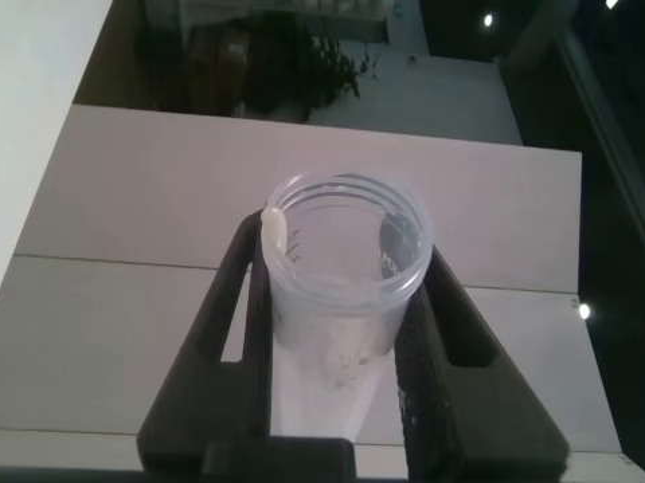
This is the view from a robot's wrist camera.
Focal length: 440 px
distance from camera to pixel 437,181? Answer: 1254 millimetres.
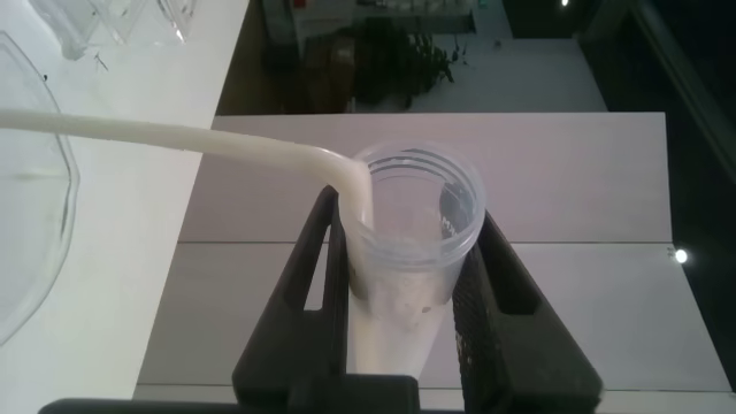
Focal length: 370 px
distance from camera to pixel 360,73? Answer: 3943 millimetres.
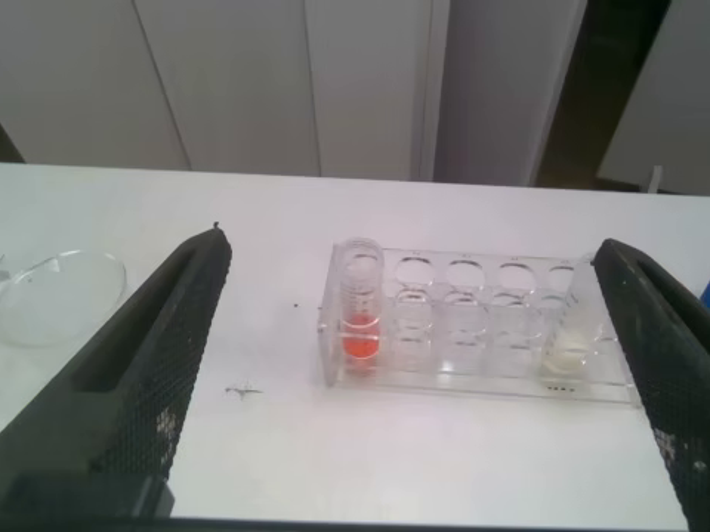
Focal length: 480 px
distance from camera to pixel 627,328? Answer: 105 millimetres.
